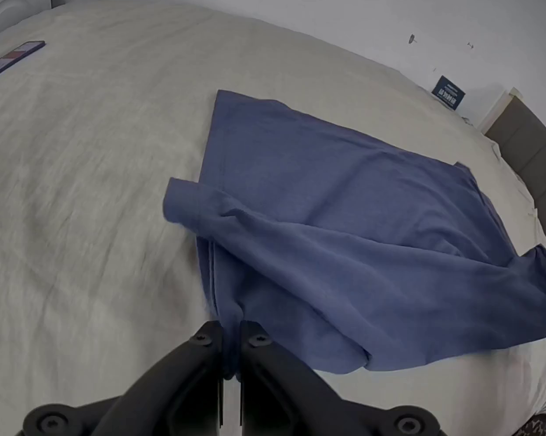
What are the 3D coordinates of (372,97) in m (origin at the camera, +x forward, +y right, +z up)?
(0.506, 0.238, 0.271)

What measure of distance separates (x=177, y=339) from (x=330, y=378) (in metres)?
0.118

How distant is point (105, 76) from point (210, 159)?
0.239 meters

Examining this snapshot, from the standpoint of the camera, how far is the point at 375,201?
263 millimetres

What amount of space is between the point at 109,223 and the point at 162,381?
15.8cm

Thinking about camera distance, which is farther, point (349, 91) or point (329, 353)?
point (349, 91)

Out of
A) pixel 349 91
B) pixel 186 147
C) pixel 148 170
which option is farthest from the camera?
pixel 349 91

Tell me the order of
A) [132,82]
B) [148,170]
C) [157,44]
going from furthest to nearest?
[157,44] > [132,82] > [148,170]

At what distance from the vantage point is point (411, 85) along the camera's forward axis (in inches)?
31.89

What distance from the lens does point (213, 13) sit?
635mm

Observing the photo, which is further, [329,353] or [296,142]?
[296,142]

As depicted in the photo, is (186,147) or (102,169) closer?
(102,169)

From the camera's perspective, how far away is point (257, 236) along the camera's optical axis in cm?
18.2

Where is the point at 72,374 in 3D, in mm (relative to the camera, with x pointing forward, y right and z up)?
(106, -128, -108)

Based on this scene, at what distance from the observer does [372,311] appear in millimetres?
188

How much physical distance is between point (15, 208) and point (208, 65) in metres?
0.353

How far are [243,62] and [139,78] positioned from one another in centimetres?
19.6

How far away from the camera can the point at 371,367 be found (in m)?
0.174

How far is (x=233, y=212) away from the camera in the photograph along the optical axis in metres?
0.183

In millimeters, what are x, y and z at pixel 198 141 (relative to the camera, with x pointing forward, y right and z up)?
(250, -78, 83)

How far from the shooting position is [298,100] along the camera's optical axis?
1.203 feet

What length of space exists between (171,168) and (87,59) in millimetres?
316

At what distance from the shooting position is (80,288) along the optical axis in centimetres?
13.8
